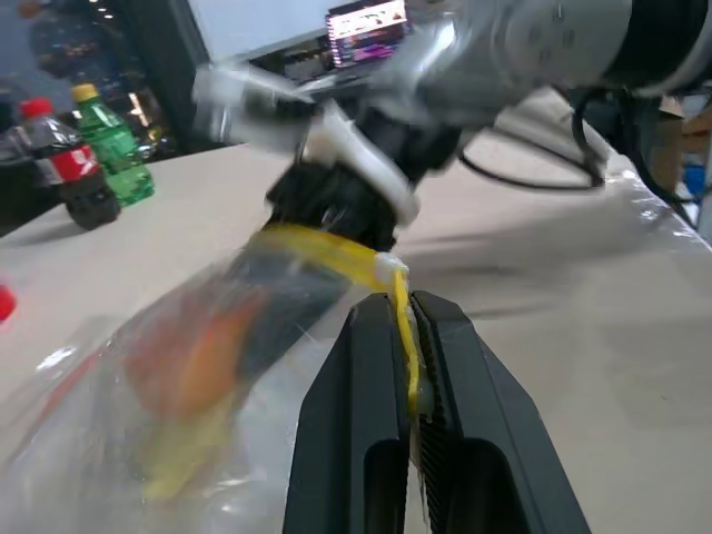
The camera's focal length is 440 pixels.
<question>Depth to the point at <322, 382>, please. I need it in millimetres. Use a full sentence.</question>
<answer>Relative to the camera, the point at <322, 382> sits at a depth of 71 mm.</answer>
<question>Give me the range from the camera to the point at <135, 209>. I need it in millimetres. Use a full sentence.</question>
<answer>The z-distance from the camera to the point at <135, 209> is 580 mm.</answer>
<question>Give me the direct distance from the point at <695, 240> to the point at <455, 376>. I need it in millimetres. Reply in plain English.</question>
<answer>Straight-line distance, the point at <695, 240> to the point at <455, 376>: 241 mm.</answer>
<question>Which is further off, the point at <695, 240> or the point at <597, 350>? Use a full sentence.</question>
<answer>For the point at <695, 240> versus the point at <597, 350>, the deeper object is the point at <695, 240>.</answer>
